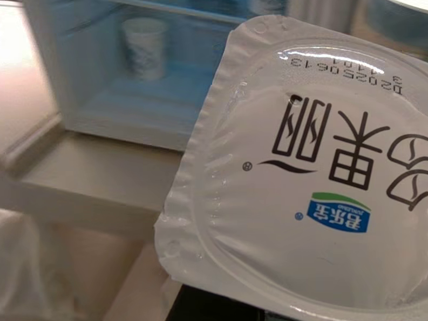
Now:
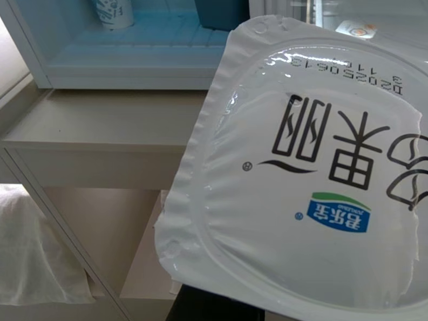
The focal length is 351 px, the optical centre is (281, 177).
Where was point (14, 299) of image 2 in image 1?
[0, 306]
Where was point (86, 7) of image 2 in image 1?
[123, 55]
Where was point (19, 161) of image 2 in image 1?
[31, 198]
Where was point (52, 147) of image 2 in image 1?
[65, 194]
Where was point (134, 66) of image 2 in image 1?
[157, 126]
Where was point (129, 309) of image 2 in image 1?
out of view
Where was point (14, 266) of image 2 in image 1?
[6, 274]
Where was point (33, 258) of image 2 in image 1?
[26, 271]
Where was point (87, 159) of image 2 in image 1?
[95, 210]
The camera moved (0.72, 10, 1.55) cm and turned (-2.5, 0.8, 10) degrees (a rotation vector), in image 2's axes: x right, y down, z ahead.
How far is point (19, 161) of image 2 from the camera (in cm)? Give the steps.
In image 1: (31, 198)
Lens distortion: small
Corrected for the turn = (31, 198) rotated by (2.5, -0.8, -10) degrees = (31, 227)
Shift in y = 227 − 161 = 66 px
Pixels from centre = 227 − 177 = 50 px
Depth = (focal length × move down − pixels from centre × move ahead) ÷ shift = (351 × 10 − 50 × 1.55) ÷ 66 = (3510 − 77.5) ÷ 66 = 3432.5 ÷ 66 = 52.0 cm
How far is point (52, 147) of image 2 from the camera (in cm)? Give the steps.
In image 1: (65, 194)
Lens distortion: small
Corrected for the turn = (65, 194) rotated by (2.5, -0.8, -10) degrees = (64, 217)
Shift in y = 217 − 147 = 70 px
Pixels from centre = 217 − 177 = 40 px
Depth = (focal length × move down − pixels from centre × move ahead) ÷ shift = (351 × 10 − 40 × 1.55) ÷ 70 = (3510 − 62) ÷ 70 = 3448 ÷ 70 = 49.3 cm
